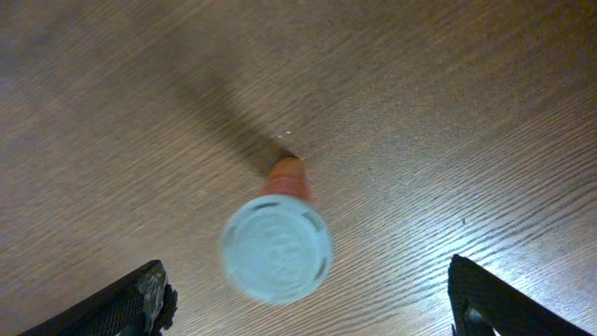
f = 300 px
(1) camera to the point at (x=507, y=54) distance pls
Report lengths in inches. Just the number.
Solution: 8
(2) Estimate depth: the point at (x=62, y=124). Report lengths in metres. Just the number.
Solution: 0.22
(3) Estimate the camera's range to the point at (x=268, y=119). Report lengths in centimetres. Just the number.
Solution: 22
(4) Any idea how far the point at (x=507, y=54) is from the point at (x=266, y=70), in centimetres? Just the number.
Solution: 17
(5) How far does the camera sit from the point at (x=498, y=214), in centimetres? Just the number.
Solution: 23
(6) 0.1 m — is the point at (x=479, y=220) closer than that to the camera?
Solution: no
